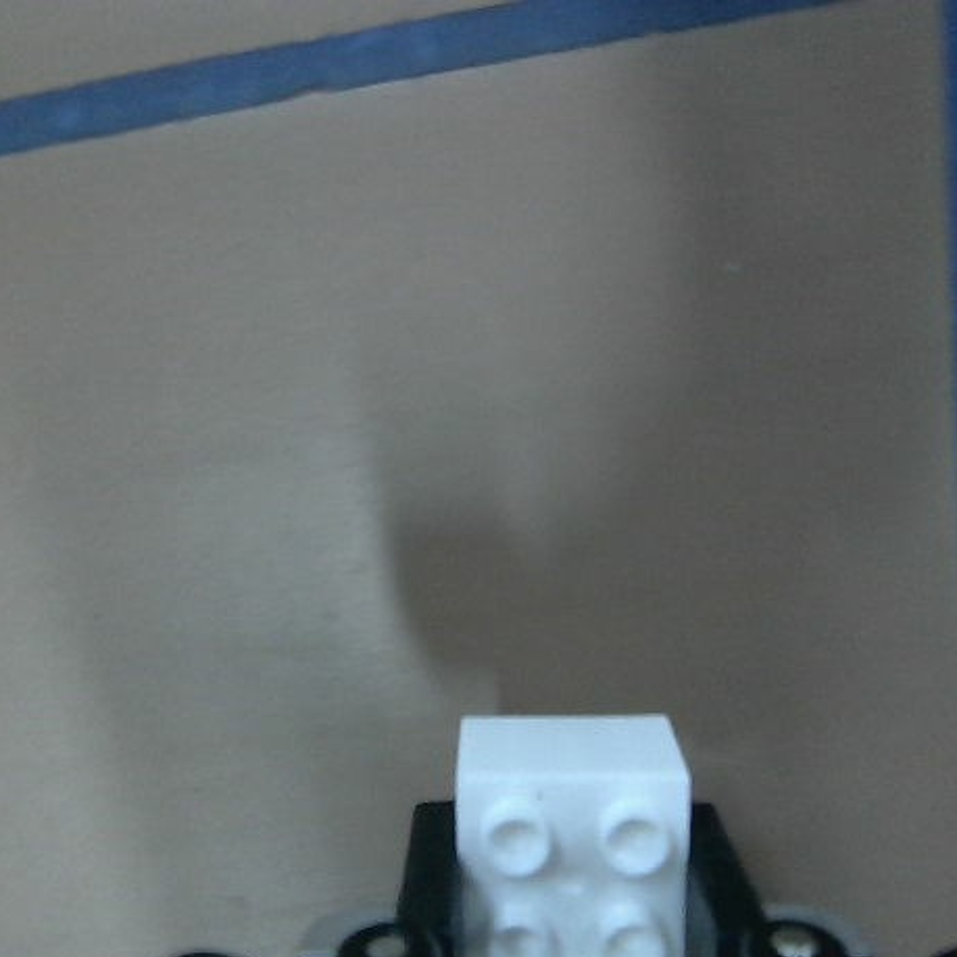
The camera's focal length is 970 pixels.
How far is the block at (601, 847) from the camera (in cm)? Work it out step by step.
Actual size: about 3.3 cm
Edges: (459, 847), (686, 847)
Size in the image = 686 - 459 = 227 px
Depth = focal length * actual size / size in the image = 970 * 3.3 / 227 = 14.1 cm
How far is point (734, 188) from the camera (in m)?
0.18
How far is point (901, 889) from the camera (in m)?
0.20
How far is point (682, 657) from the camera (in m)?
0.20
